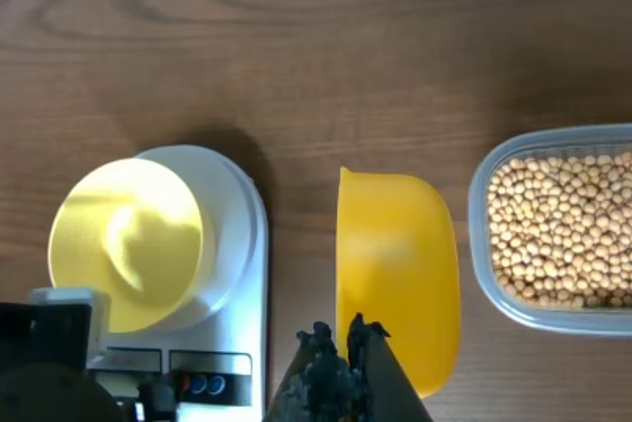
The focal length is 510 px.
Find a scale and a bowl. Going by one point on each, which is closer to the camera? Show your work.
Scale: at (209, 349), depth ≈ 38.1 cm
Bowl: at (612, 138), depth ≈ 30.4 cm
Depths: 30.4 < 38.1
Closer to the camera: bowl
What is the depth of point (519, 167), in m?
0.321
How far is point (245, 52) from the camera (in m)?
0.453
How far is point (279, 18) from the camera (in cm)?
45.3
